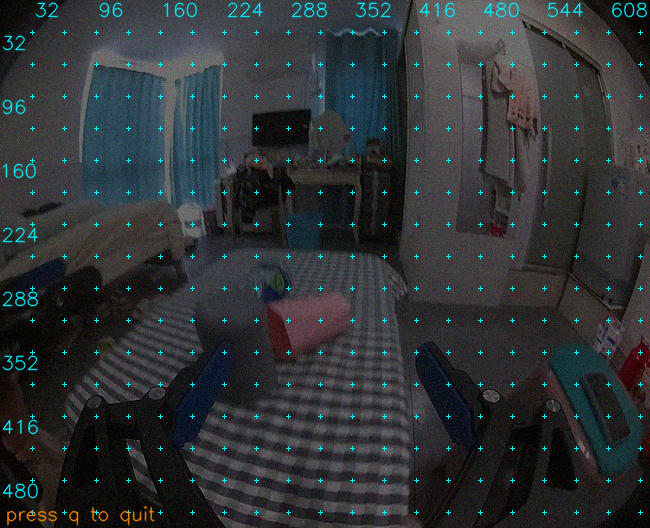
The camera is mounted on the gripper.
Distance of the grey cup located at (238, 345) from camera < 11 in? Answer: Yes
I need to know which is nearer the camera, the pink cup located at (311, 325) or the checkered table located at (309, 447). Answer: The checkered table
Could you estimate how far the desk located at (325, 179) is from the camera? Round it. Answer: ~92 in
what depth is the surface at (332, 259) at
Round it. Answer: ~23 in
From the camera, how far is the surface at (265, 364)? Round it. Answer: ~9 in
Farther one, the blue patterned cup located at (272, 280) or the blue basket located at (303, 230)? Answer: The blue basket
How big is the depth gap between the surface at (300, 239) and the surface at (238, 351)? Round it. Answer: ~78 in
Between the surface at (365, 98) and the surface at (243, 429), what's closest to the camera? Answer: The surface at (243, 429)
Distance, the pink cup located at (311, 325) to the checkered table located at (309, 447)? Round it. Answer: ~5 in
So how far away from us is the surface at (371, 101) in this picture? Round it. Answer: ~89 in
